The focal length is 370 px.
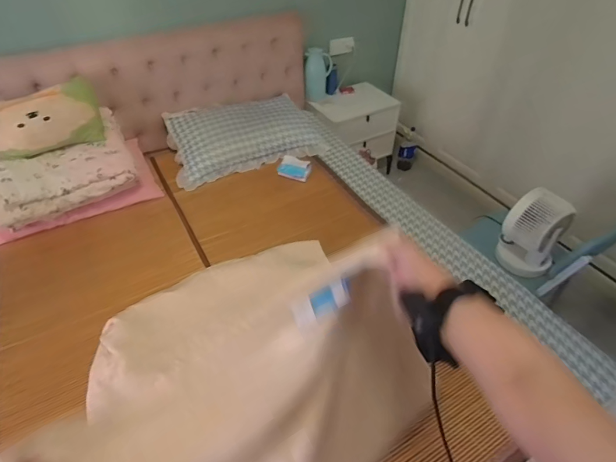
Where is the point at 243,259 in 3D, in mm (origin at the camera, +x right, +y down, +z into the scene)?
(-247, 109, 1420)

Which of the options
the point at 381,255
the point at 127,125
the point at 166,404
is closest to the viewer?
the point at 381,255

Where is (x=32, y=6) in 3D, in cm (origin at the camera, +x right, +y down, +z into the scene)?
(-135.0, -109.9, 183.1)

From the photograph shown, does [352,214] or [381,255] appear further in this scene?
[352,214]

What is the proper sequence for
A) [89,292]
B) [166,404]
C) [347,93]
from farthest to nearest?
[347,93], [89,292], [166,404]

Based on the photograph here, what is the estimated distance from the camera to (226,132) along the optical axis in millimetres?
1953

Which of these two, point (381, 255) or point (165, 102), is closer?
point (381, 255)

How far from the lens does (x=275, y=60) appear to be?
2.165 m

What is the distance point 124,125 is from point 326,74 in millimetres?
1285

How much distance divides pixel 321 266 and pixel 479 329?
3.373 feet

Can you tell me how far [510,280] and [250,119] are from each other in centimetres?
148.4

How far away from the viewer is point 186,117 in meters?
2.006

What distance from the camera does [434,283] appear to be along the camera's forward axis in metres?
0.573

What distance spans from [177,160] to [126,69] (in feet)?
1.573

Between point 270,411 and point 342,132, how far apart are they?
1.982 meters

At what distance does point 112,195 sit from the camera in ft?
5.288

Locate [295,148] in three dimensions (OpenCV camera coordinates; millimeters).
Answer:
(-69, -456, 2054)

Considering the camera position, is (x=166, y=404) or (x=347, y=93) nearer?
(x=166, y=404)

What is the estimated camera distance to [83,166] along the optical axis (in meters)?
1.542

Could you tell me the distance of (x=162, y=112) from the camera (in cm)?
198.3

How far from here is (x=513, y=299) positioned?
1322mm

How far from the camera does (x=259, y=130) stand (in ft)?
6.582

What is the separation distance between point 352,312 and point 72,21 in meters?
2.172
